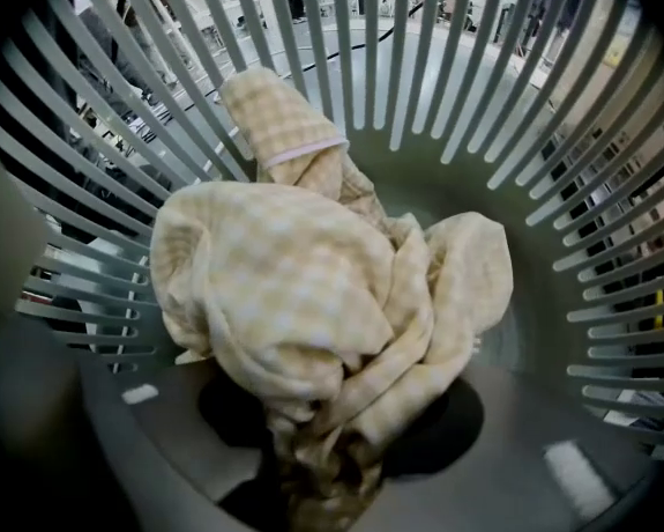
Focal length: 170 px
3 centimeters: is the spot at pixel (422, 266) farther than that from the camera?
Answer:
yes
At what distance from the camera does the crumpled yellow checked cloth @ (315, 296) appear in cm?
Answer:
about 6.0 centimeters
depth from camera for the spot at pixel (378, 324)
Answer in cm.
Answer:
about 6.6 centimeters
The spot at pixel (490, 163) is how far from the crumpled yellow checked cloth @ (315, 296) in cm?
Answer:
about 12.5 centimeters
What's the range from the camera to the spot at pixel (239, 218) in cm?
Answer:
about 6.1 centimeters
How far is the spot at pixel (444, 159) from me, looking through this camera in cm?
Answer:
about 8.9 centimeters
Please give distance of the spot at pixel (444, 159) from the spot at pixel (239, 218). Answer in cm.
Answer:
about 12.2 centimeters
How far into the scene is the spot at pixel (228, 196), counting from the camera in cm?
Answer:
about 6.3 centimeters
